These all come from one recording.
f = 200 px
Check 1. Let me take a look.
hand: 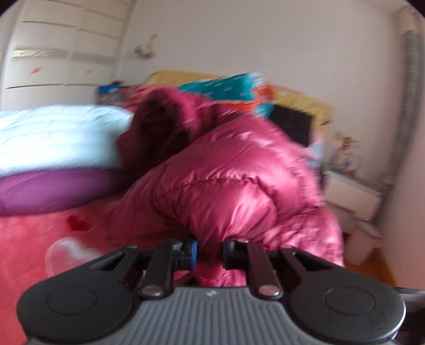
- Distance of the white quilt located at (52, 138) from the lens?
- 27.2 centimetres
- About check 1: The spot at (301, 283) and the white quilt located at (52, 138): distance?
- 40.7 centimetres
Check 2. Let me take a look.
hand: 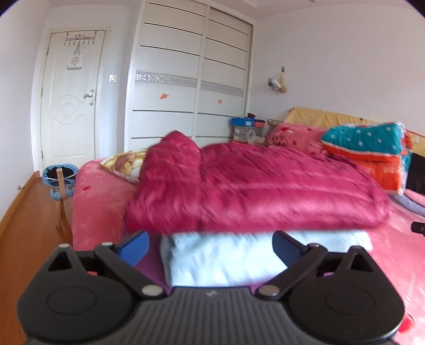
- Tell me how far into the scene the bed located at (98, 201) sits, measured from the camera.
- 49.6 centimetres
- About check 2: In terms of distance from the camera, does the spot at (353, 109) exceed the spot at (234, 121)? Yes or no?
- no
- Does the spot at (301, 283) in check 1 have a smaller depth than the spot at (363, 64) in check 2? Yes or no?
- yes
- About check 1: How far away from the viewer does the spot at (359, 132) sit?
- 134.0 centimetres
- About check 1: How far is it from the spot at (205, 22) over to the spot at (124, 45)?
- 129.1 centimetres
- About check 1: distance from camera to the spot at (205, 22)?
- 164.3 centimetres
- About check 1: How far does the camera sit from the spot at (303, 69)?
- 141.7 centimetres
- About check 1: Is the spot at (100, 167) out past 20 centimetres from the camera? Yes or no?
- yes
